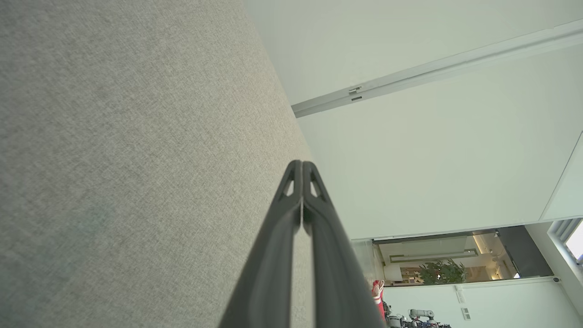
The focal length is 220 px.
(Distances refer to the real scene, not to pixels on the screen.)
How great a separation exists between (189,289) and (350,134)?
75.6cm

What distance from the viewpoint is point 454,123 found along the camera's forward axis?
75.3 cm

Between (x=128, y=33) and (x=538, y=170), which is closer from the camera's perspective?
(x=128, y=33)

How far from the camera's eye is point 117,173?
13.1 cm

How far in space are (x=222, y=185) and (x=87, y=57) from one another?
13.1 centimetres

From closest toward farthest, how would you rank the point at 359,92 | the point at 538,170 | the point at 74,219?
the point at 74,219 < the point at 359,92 < the point at 538,170

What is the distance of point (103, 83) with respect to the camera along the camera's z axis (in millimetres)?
131

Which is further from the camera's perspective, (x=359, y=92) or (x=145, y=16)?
(x=359, y=92)

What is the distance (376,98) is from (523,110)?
1.556 feet

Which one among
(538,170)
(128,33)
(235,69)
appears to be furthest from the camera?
(538,170)

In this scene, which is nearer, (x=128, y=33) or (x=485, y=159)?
(x=128, y=33)

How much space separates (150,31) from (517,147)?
1.121 m

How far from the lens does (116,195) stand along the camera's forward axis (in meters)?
0.129

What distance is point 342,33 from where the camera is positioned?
0.608 metres

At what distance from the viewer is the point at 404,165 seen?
35.51 inches

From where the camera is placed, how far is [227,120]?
23.2cm

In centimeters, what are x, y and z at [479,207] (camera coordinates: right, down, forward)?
(88.4, 24.7, 101.9)

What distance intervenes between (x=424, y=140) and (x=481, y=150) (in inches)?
8.76

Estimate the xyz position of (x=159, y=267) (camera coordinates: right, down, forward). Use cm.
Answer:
(-8.9, 7.5, 14.4)

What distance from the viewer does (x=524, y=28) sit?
21.02 inches

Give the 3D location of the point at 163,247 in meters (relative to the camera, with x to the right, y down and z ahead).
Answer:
(-0.088, 0.063, 0.148)

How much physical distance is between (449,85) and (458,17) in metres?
0.196

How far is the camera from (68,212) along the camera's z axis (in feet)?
0.353
